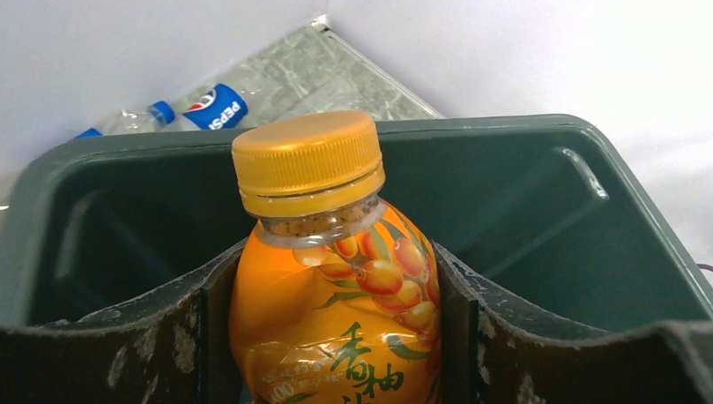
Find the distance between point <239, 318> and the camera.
about 3.8 in
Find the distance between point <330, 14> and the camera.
about 28.6 in
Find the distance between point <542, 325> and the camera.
about 2.7 in
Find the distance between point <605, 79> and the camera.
about 20.4 in
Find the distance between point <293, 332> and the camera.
about 3.6 in
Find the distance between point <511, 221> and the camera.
about 10.2 in
